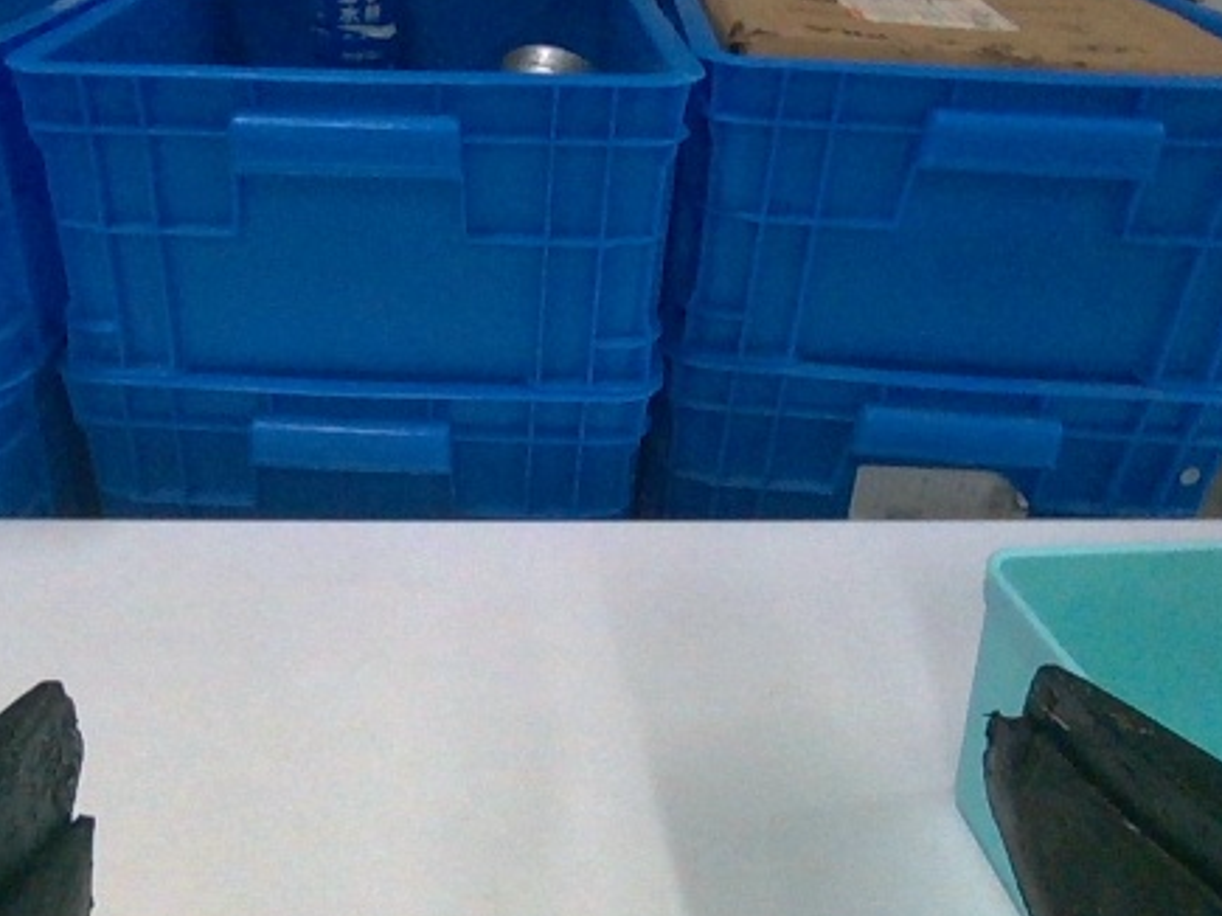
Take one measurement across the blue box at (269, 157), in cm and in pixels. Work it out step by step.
True size ≈ 28.9 cm
Endpoints: (46, 151), (669, 169)
Size in the image = √((669 - 46)² + (169 - 151)²) = 623 px
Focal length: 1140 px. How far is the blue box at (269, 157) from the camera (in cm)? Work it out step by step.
Distance from the camera = focal length × true size / size in the image = 1140 × 28.9 / 623 = 52.9 cm
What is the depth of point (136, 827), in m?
0.41
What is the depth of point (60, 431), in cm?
61.2
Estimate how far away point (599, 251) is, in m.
0.54
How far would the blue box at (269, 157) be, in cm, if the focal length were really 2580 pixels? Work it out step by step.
Distance from the camera = focal length × true size / size in the image = 2580 × 28.9 / 623 = 119.7 cm
